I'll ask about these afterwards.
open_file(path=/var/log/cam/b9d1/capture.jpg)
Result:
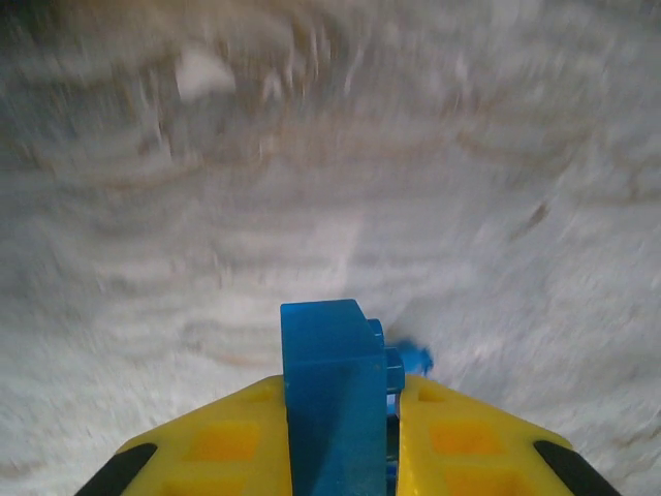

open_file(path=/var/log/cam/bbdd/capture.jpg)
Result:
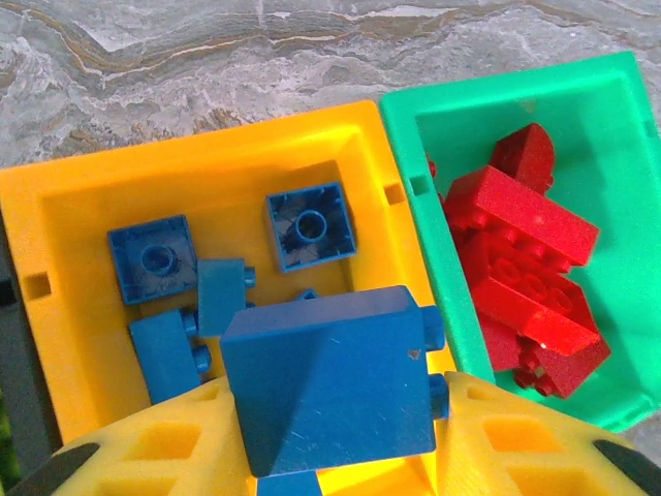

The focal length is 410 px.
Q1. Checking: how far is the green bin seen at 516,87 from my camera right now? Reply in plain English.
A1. The green bin seen at 516,87 lies at roughly 155 millimeters from the camera.

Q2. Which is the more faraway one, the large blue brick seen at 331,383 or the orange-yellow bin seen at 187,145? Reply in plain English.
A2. Of the large blue brick seen at 331,383 and the orange-yellow bin seen at 187,145, the one farther from the camera is the orange-yellow bin.

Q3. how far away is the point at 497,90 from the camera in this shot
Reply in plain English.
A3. The point at 497,90 sits 152 millimeters from the camera.

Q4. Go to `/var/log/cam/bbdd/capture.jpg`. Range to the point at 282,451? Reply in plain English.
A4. Judging by eye, the point at 282,451 is 80 millimeters from the camera.

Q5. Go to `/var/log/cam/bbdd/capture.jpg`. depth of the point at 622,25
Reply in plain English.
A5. The scene depth at the point at 622,25 is 274 millimeters.

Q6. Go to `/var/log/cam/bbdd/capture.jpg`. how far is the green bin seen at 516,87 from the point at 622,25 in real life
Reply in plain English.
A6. The point at 622,25 and the green bin seen at 516,87 sit about 195 millimeters from each other.

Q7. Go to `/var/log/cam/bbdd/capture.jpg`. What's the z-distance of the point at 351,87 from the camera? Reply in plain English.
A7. The estimated depth of the point at 351,87 from the camera is 224 millimeters.

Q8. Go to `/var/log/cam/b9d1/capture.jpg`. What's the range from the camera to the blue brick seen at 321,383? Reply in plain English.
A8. The distance between the lens and the blue brick seen at 321,383 is 76 millimeters.

